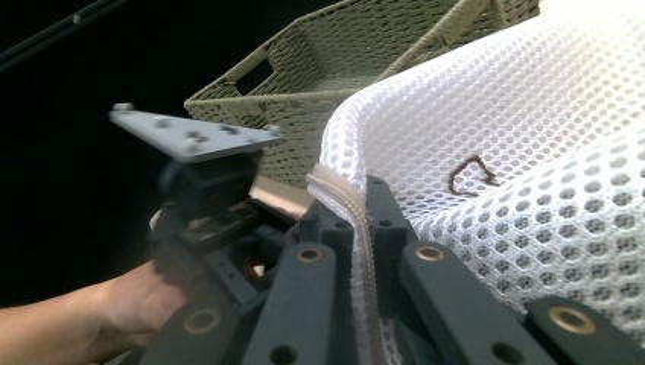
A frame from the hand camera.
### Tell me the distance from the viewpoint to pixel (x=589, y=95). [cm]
It's about 19.9 centimetres away.

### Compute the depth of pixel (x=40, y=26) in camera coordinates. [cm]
It's 93.7 centimetres away.

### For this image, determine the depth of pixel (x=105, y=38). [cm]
About 101.0 centimetres.

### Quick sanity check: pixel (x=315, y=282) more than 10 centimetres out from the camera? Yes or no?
no

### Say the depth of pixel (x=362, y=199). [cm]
Somewhere near 9.3 centimetres.

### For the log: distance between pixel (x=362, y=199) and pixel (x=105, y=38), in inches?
I get 48.2 inches.

